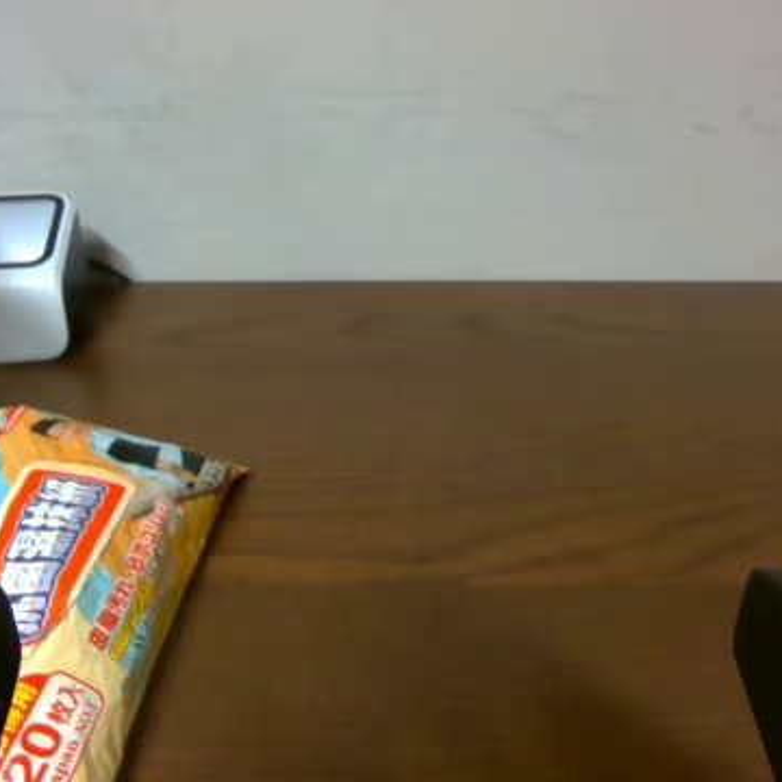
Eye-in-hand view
**Question:** If I pad the canvas so the white barcode scanner ends up centred, which side needs the extra padding, left or right?
**Answer:** left

**Question:** In a depth map coloured red for near and blue for far, would the packet at (74,522) be redder than the white barcode scanner?
**Answer:** yes

**Question:** A puck slides from the white barcode scanner horizontally toward the right border of the image. Will it go over the image's central vertical line?
**Answer:** yes

**Question:** Suppose the packet at (74,522) and the white barcode scanner were aligned directly in front of the lens, one behind the other. Which would hide the other, the packet at (74,522) or the white barcode scanner?
**Answer:** the packet

**Question:** Sweeping upward from the bottom border of the picture, would the packet at (74,522) be reached after the white barcode scanner?
**Answer:** no

